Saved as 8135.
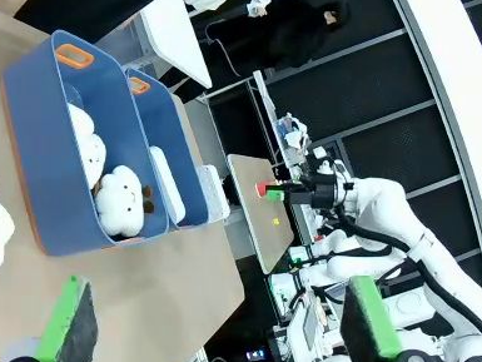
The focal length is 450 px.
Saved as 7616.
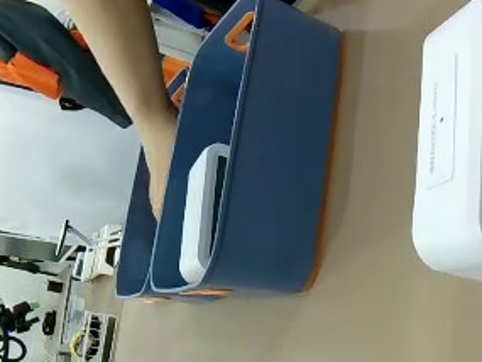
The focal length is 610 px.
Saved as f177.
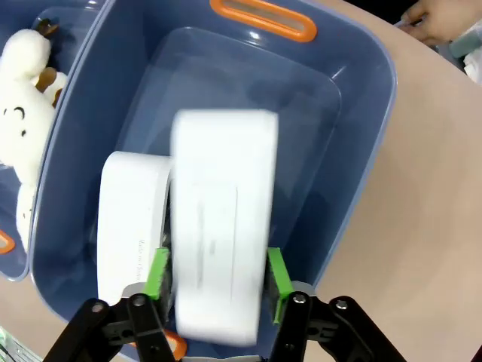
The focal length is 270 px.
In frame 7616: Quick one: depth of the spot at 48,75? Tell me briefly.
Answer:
The spot at 48,75 sits 2.102 m from the camera.
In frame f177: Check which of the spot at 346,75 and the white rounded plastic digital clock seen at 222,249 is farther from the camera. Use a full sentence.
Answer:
Of the spot at 346,75 and the white rounded plastic digital clock seen at 222,249, the one with the larger depth is the spot at 346,75.
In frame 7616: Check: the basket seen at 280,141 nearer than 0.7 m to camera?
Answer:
Yes
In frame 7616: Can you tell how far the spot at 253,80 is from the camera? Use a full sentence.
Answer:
The estimated depth of the spot at 253,80 from the camera is 0.504 m.
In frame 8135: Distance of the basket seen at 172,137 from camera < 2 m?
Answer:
Yes
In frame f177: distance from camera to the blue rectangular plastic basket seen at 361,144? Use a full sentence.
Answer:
The depth of the blue rectangular plastic basket seen at 361,144 is 0.155 m.
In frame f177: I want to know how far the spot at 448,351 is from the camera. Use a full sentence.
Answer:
From the look of it, the spot at 448,351 is 0.246 m from the camera.
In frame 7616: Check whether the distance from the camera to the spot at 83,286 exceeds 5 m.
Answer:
No
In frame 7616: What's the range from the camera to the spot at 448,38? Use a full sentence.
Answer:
The spot at 448,38 lies at roughly 0.290 m from the camera.
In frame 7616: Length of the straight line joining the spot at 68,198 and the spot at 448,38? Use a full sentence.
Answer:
The vector from the spot at 68,198 to the spot at 448,38 has a length of 3.830 m.
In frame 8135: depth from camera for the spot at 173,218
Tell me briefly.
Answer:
The depth of the spot at 173,218 is 0.733 m.
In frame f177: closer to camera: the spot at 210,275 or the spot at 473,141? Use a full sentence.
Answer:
Comparing the spot at 210,275 and the spot at 473,141, the smaller distance from the camera belongs to the spot at 210,275.
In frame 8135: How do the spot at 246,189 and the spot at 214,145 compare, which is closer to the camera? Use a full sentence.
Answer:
Checking the spot at 246,189 against the spot at 214,145, the one with less depth is the spot at 246,189.
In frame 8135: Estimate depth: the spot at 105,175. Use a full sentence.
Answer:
The estimated depth of the spot at 105,175 from the camera is 0.674 m.
